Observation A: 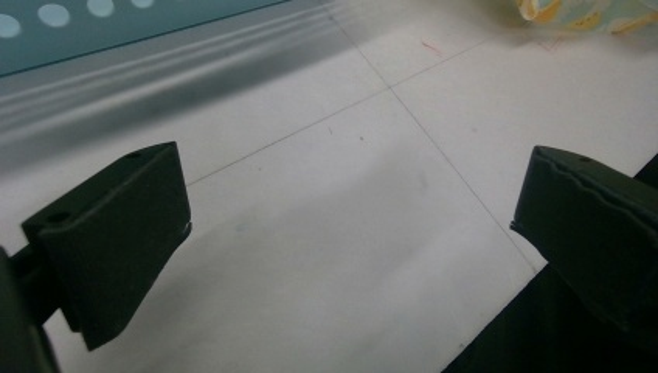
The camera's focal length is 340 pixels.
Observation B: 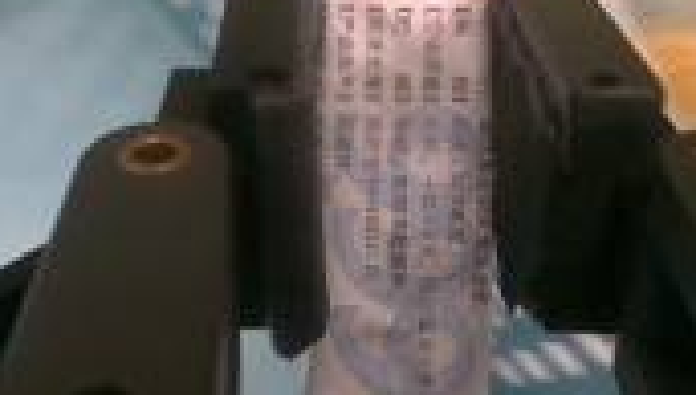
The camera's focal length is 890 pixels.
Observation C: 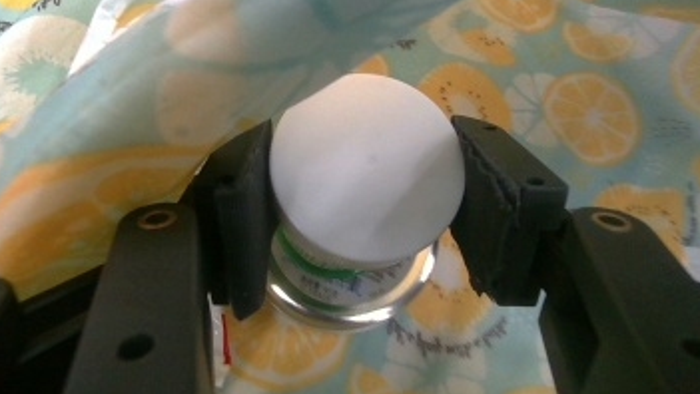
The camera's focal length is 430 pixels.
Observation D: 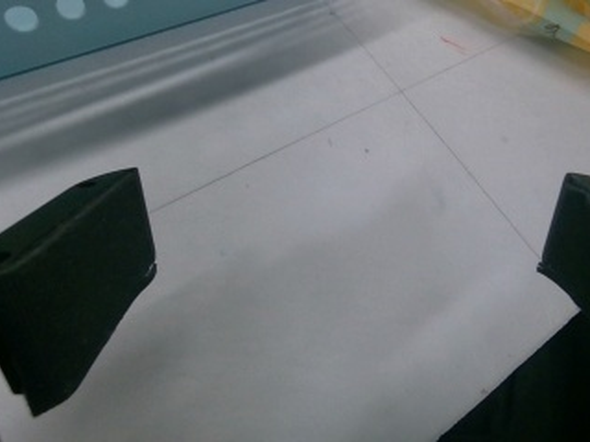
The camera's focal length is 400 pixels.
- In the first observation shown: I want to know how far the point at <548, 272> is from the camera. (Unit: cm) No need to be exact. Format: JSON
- {"estimate_cm": 15}
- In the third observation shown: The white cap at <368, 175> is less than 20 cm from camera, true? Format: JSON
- {"estimate": true}
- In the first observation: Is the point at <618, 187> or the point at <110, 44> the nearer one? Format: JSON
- {"estimate": "point at <618, 187>"}
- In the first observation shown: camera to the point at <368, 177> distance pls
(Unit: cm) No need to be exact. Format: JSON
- {"estimate_cm": 15}
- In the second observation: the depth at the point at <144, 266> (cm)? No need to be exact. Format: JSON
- {"estimate_cm": 7}
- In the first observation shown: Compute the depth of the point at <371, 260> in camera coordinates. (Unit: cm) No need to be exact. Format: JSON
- {"estimate_cm": 13}
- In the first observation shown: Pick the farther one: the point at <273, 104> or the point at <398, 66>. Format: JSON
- {"estimate": "point at <398, 66>"}
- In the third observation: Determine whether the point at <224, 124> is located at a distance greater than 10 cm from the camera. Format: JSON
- {"estimate": false}
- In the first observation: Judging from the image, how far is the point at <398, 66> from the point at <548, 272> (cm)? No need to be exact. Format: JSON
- {"estimate_cm": 12}
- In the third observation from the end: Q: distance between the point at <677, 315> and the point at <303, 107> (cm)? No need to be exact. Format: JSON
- {"estimate_cm": 4}
